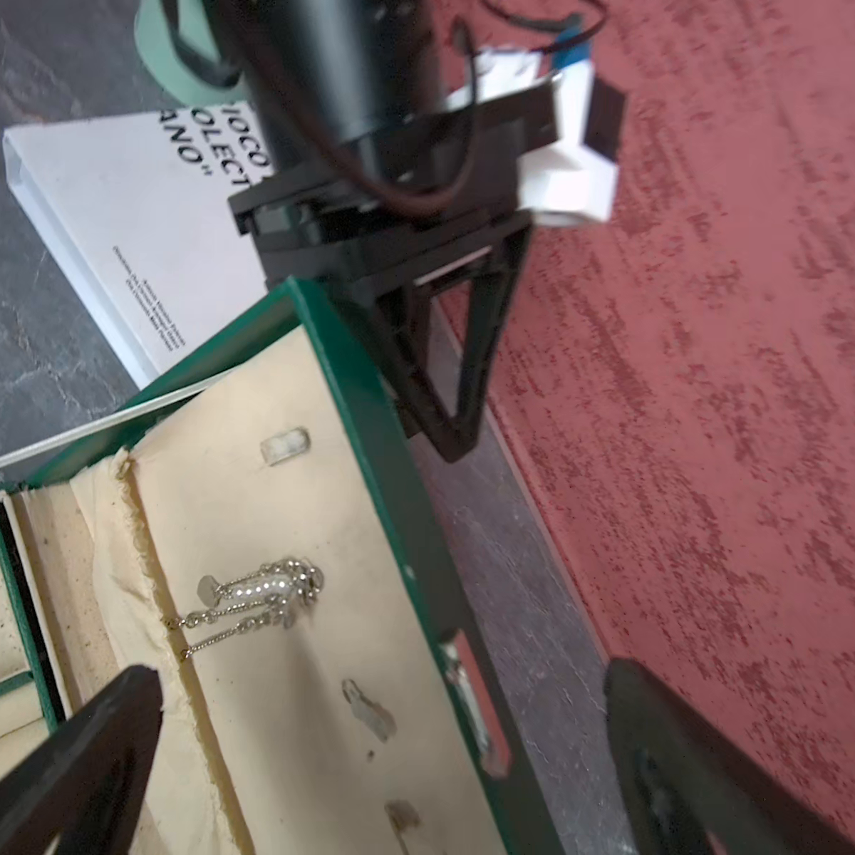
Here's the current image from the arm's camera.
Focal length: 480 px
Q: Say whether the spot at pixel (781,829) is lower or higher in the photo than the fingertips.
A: Lower
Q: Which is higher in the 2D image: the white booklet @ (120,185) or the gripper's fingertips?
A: The white booklet @ (120,185)
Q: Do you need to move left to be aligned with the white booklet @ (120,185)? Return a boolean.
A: True
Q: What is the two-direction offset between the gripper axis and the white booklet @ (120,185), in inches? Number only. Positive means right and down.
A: [-6.0, -3.0]
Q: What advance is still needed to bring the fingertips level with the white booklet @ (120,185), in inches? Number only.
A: 9.6
